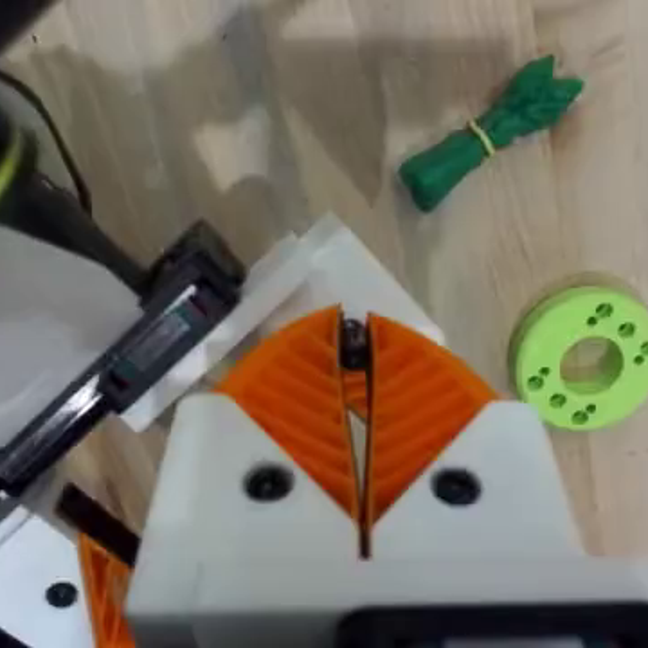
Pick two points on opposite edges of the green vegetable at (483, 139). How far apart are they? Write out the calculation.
True size ≈ 9.6 cm
Opposite edges: (411, 197), (563, 76)
Size in the image = √((563 − 411)² + (197 − 76)²) = 194 px
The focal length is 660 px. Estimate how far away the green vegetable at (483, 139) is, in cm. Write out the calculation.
Distance = focal length × true size / size in the image = 660 × 9.6 / 194 = 32.7 cm
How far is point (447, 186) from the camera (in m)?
0.35
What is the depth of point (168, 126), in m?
0.35
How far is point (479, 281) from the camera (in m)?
0.39
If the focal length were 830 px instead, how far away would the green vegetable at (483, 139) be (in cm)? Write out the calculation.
Distance = focal length × true size / size in the image = 830 × 9.6 / 194 = 41.1 cm
